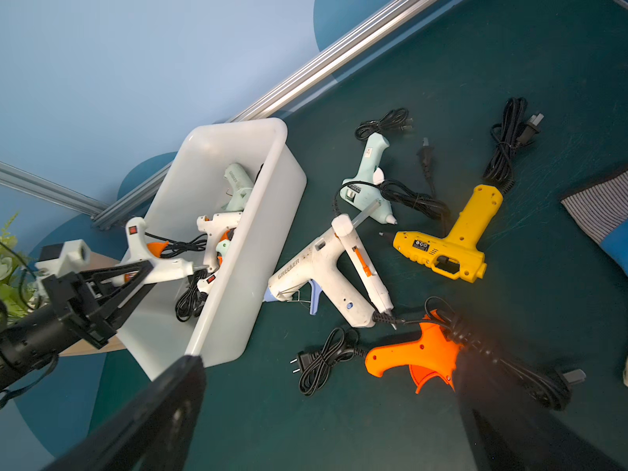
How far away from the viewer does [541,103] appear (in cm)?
34.1

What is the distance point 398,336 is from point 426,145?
266 millimetres

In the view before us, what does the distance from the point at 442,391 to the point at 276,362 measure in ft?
0.778

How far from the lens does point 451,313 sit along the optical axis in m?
0.299

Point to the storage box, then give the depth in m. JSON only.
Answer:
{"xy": [260, 229], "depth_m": 0.419}

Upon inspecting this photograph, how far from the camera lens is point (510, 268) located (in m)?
0.300

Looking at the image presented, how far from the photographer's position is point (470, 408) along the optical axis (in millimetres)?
92

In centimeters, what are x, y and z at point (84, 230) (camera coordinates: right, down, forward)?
(-64.9, -1.4, 77.0)

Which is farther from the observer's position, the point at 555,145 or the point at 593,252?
the point at 555,145

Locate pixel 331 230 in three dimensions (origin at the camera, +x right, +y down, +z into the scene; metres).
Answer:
(0.027, -0.007, 0.397)

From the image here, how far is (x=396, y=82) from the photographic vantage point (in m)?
0.488

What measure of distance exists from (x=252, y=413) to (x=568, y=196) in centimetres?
49.3

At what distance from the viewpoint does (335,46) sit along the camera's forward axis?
0.501 m

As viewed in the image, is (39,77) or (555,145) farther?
(39,77)

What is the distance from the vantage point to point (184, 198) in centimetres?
58.4

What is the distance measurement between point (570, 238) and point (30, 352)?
61.6 cm

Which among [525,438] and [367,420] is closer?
[525,438]

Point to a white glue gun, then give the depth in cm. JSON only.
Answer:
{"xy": [168, 267], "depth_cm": 39.9}

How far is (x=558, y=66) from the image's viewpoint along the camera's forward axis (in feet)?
1.133
